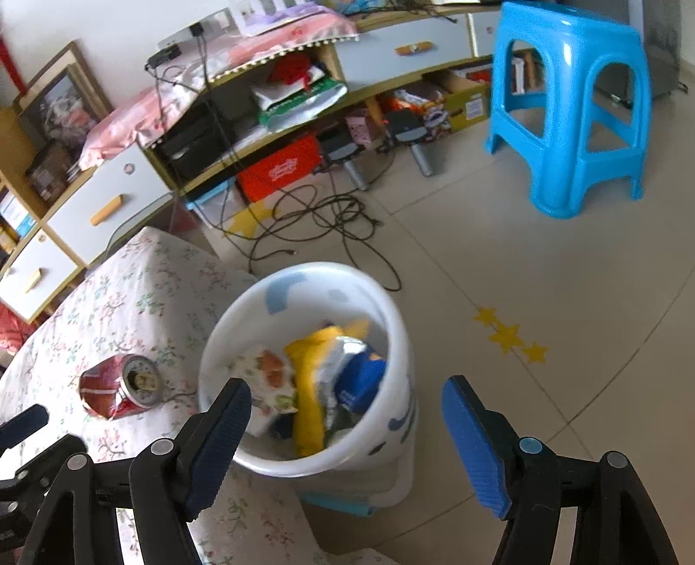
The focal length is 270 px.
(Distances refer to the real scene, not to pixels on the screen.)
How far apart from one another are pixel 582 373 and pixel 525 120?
81.6cm

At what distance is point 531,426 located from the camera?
361 millimetres

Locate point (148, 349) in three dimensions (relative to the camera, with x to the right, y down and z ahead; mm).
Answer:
(-214, 62, 271)

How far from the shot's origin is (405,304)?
547mm

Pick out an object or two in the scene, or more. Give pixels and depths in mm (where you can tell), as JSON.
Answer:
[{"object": "bin", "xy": [391, 322], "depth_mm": 226}, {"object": "long low cabinet", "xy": [391, 57], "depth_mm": 618}, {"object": "blue plastic stool", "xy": [569, 104]}]

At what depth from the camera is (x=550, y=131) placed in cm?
41.2

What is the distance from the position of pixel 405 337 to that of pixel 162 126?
727 mm

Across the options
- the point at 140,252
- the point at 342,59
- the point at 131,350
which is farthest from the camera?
the point at 342,59

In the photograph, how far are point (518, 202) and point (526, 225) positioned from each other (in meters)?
0.076

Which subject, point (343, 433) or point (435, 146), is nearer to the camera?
point (343, 433)

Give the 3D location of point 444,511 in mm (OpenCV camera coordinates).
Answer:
(150, 328, 341)

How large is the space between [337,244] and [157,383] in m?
0.516

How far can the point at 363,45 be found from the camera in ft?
1.889

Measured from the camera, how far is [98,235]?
24.77 inches

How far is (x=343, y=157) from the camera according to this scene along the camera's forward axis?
72.6 cm

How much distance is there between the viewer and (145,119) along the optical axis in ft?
1.713

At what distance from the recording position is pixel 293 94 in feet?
2.172

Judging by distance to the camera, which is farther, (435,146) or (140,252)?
(435,146)
